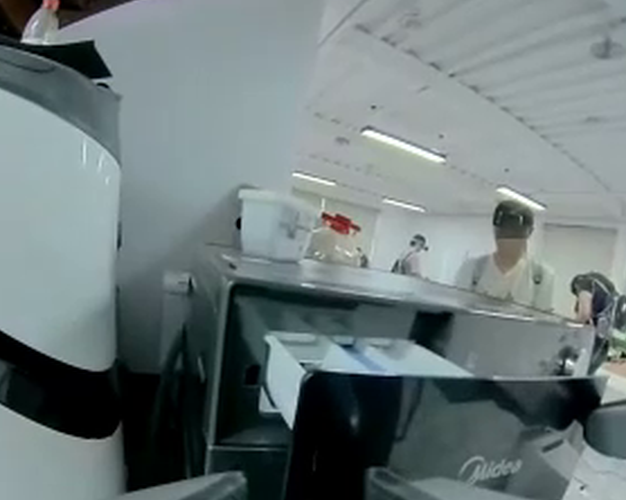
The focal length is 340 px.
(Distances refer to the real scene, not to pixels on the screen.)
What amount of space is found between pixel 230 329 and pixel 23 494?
34.2 cm

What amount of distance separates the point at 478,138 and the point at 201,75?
11.381 ft

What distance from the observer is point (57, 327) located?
0.313 metres

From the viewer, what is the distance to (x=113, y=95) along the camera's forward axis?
47.1 centimetres

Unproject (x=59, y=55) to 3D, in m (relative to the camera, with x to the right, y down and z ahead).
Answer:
(-0.349, -0.291, 0.399)

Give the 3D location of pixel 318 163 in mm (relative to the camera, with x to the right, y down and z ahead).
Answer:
(83, -1300, 5121)

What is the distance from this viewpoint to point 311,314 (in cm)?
25.6

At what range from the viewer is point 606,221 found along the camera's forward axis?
16.252 ft

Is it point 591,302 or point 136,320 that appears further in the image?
point 591,302

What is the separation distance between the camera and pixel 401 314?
280mm

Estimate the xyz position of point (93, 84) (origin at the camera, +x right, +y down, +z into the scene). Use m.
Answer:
(-0.281, -0.227, 0.393)

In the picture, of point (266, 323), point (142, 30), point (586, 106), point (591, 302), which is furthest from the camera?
point (586, 106)

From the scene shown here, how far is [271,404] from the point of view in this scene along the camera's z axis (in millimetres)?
240

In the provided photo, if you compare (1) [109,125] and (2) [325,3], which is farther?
(2) [325,3]

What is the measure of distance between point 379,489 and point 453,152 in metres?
4.972

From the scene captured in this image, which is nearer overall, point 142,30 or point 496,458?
point 496,458

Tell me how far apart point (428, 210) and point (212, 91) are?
4.847 metres

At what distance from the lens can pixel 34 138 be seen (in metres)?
0.284

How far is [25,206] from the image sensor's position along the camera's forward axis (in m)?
0.281

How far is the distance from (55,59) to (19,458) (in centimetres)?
51.6

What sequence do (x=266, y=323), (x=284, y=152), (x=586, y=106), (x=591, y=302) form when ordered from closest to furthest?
(x=266, y=323)
(x=284, y=152)
(x=591, y=302)
(x=586, y=106)

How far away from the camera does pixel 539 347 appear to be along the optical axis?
13.79 inches

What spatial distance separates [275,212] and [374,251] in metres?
5.543
